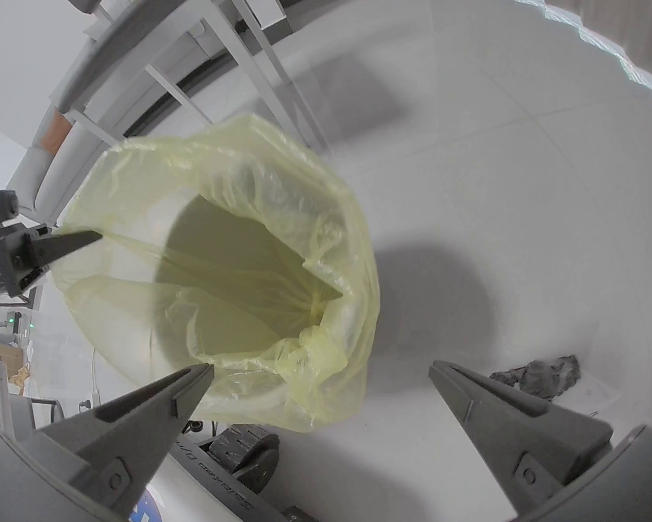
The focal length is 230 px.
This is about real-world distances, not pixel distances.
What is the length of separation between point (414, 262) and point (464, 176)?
7.36 inches

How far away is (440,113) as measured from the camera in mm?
423

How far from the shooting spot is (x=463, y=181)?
36.8 centimetres

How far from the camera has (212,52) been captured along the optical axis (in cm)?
79.9

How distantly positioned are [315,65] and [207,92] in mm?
653

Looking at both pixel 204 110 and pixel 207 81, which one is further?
pixel 207 81

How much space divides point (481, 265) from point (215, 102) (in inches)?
44.65

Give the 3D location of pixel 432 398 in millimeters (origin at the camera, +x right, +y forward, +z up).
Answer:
(155, 294, -199)

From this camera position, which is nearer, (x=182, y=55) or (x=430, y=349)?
(x=430, y=349)

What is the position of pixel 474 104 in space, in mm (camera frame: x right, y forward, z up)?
(331, 399, 339)

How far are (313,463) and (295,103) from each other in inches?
33.80

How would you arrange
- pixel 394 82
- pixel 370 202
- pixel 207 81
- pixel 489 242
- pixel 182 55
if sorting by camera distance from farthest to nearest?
pixel 207 81
pixel 182 55
pixel 394 82
pixel 370 202
pixel 489 242

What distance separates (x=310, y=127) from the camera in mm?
545

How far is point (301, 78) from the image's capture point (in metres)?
0.647

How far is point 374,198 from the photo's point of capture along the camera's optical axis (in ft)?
1.382

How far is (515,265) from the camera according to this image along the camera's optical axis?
0.302 meters

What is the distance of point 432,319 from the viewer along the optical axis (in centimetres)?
32.8

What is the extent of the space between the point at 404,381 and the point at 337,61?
88.3cm

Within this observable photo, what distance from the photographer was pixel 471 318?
0.308 m

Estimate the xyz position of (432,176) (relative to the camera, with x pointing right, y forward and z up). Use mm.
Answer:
(196, 392, 153)

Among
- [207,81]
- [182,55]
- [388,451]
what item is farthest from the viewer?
[207,81]

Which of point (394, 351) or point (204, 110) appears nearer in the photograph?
point (394, 351)

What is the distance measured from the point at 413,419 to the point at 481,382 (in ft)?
1.001
